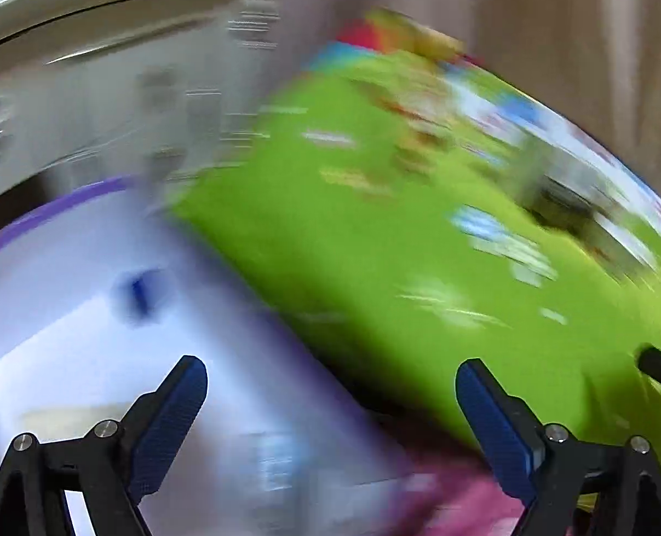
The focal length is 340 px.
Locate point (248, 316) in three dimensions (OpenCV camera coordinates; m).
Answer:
(-0.045, 0.027, 0.183)

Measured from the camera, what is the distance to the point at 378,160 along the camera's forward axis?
267mm

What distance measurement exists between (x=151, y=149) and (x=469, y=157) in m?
0.404

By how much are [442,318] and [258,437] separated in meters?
0.163

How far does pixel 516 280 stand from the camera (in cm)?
24.8

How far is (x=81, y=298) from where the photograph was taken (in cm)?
26.7

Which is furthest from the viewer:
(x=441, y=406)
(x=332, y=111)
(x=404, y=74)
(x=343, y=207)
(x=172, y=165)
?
(x=172, y=165)

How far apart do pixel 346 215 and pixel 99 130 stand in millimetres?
296

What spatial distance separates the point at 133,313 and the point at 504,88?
2.389 feet

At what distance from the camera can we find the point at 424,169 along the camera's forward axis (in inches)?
12.88

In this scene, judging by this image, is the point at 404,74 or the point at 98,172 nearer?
the point at 98,172

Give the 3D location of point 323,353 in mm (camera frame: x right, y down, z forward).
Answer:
(-4, 56, 218)

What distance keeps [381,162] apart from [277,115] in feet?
0.311

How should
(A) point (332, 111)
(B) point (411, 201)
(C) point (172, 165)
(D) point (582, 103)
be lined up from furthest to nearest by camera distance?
(D) point (582, 103), (C) point (172, 165), (B) point (411, 201), (A) point (332, 111)

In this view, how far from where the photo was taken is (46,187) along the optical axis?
10.52 inches

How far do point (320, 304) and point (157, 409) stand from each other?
0.434ft

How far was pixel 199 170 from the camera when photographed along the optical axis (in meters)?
0.480

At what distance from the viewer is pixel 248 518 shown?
0.635ft

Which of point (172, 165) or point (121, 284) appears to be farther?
point (172, 165)

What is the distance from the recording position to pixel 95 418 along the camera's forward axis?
0.702ft

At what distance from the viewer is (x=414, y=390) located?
0.609ft

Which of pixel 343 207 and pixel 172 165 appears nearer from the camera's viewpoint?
pixel 343 207

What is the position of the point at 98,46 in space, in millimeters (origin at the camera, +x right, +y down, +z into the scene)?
(-231, -220, 222)
